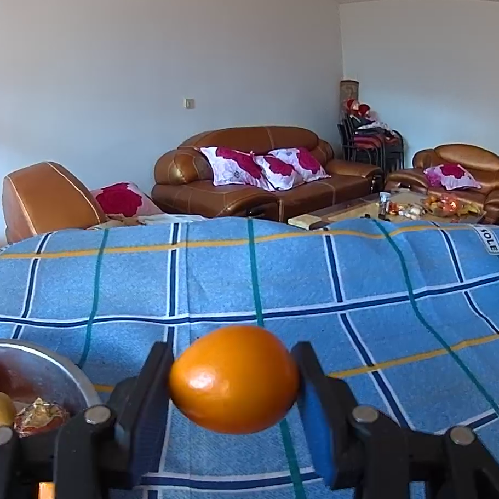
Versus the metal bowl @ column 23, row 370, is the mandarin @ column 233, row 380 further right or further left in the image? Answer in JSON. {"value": "right"}
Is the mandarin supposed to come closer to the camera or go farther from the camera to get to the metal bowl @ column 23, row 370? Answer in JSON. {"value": "farther"}
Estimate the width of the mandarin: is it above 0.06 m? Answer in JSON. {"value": false}
